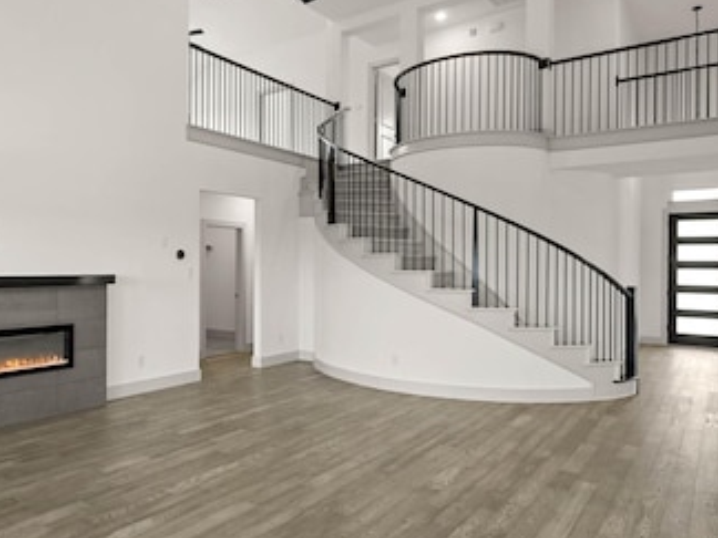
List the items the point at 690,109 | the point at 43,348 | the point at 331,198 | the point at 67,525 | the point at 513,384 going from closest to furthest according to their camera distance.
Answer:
the point at 67,525 → the point at 43,348 → the point at 513,384 → the point at 331,198 → the point at 690,109

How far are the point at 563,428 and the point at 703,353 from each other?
22.4 ft

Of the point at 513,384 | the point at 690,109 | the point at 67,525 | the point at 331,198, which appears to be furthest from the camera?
the point at 690,109

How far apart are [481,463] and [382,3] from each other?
308 inches

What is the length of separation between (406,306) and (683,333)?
25.3ft

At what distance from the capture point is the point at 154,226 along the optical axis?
6174mm

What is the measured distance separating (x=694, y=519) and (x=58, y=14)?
629 centimetres

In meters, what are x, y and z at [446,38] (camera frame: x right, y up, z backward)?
(1.57, 4.42, -11.43)

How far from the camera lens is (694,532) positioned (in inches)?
134

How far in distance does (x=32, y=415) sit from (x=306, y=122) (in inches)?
269

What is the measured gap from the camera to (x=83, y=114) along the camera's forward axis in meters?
5.37

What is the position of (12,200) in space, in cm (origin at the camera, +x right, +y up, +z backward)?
(-313, 62, -476)

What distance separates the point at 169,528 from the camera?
2945 millimetres

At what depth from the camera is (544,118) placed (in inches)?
340

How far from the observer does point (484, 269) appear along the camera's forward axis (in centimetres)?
804

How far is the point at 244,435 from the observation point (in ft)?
15.3

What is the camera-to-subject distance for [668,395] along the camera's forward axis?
22.9 ft

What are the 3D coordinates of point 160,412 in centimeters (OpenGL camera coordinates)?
(-190, -137, -525)

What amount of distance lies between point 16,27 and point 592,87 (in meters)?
8.22

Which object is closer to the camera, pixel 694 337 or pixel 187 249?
pixel 187 249

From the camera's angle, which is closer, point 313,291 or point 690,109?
point 313,291

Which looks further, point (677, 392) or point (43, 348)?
point (677, 392)

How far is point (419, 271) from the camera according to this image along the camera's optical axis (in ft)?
23.4
